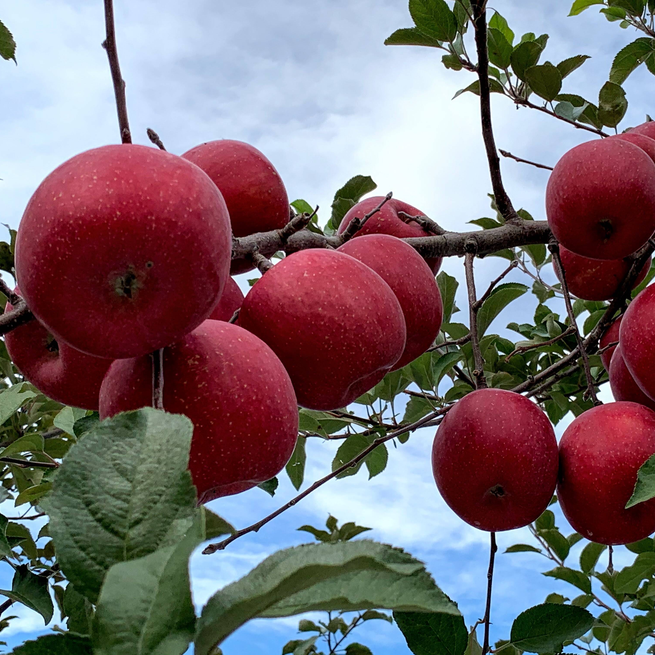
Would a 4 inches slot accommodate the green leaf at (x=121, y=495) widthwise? Yes
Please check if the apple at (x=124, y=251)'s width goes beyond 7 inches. No
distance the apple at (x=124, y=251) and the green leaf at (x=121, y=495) 4.4 inches
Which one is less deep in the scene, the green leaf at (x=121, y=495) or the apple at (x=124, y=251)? The green leaf
